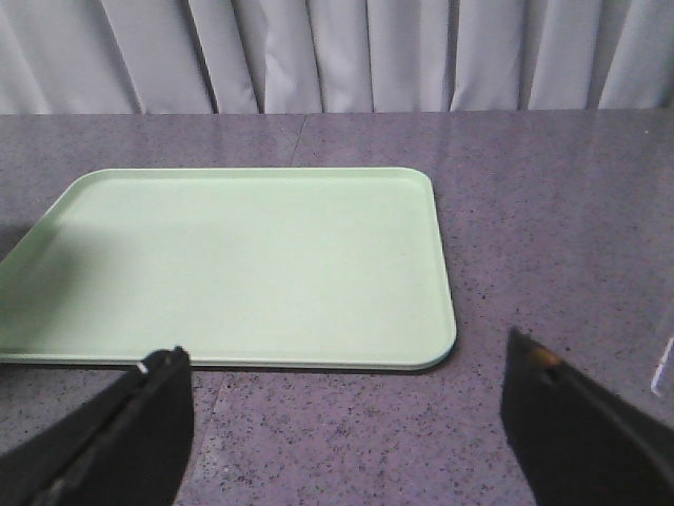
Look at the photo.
Which is the closer of the two, the spot at 532,334 or the spot at 57,116?
Answer: spot at 532,334
Could you estimate how far the spot at 147,295 is from the camera? (Unit: mm)
Answer: 420
Which is at a greater distance from the camera, the spot at 394,129 or the spot at 155,479?
Answer: spot at 394,129
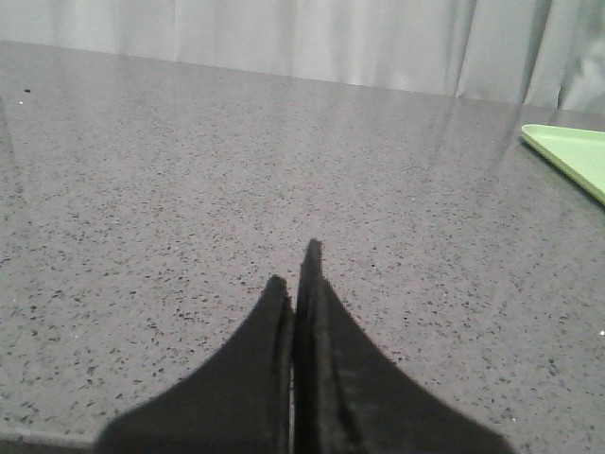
Which is the closer of the two, the spot at 115,323 or the spot at 349,200?
Answer: spot at 115,323
Could you estimate how far the spot at 379,360 is from the camera? (Unit: mm)
Answer: 81
Which is at a greater distance from the camera, the spot at 170,291 or the spot at 148,381?
Answer: spot at 170,291
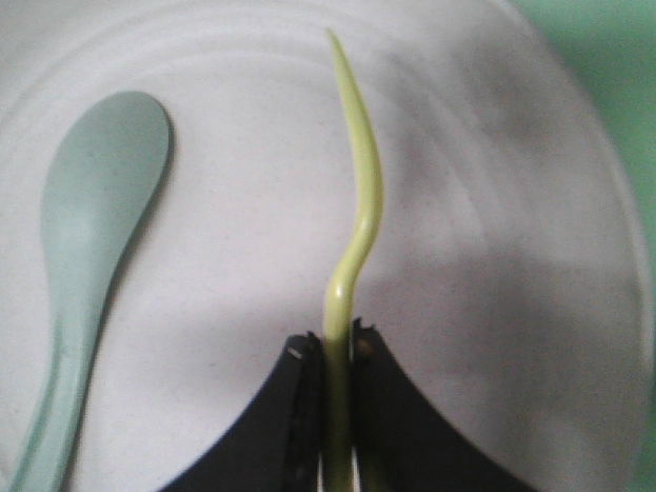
Which is the closer of the two, the spot at 642,340 or the spot at 21,311?
Answer: spot at 642,340
Could you estimate how far the spot at 469,86 is from the camera? (Unit: mm)
Answer: 152
